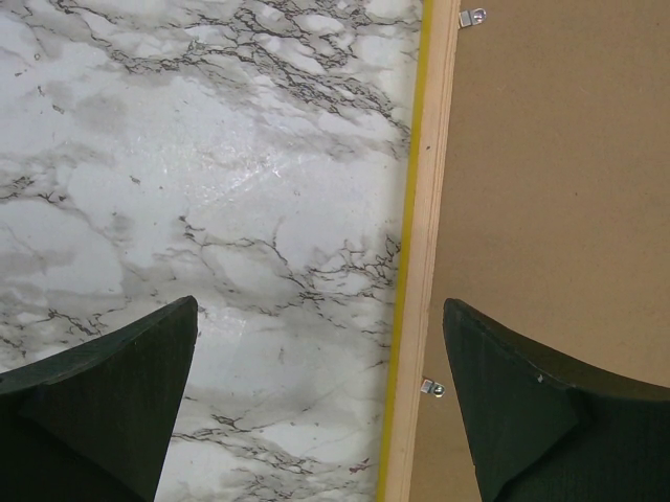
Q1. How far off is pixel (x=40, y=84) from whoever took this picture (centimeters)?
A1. 21.9 cm

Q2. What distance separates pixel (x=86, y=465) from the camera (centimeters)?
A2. 8.4 cm

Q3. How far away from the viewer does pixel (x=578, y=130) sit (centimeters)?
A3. 23.4 cm

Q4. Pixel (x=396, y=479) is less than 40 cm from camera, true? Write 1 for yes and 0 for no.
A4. 1

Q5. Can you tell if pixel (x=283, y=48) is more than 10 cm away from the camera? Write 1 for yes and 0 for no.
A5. 1

